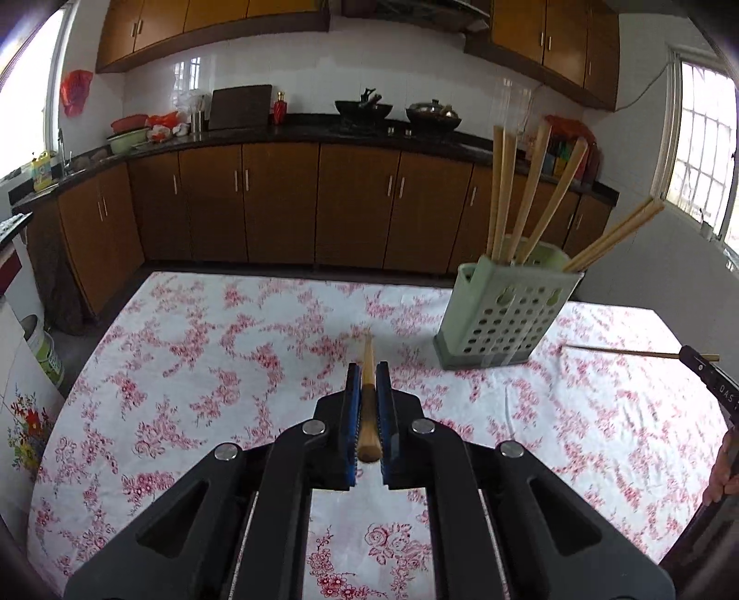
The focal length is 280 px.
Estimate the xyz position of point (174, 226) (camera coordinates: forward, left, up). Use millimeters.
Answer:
(1301, 1100, 418)

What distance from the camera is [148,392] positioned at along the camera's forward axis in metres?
0.216

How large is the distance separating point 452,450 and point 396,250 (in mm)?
1494

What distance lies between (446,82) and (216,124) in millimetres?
1505

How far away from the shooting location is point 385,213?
138.8 centimetres

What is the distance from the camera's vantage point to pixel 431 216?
1.408 metres

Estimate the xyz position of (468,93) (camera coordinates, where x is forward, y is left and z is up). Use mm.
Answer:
(1441, -657, 1368)

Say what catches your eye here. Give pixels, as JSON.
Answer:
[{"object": "thin wooden chopstick", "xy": [368, 406]}]

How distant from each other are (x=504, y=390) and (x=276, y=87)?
76.59 inches

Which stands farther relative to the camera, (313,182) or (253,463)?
(313,182)

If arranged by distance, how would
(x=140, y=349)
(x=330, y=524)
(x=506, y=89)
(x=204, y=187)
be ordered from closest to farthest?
(x=330, y=524), (x=140, y=349), (x=204, y=187), (x=506, y=89)

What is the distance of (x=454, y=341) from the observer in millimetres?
288

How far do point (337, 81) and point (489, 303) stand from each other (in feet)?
5.876

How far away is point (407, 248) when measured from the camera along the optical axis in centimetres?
151.9

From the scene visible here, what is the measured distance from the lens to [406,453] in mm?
74

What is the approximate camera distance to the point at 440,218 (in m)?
1.415

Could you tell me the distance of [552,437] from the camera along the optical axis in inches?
9.24

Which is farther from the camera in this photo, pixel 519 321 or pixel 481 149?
pixel 481 149
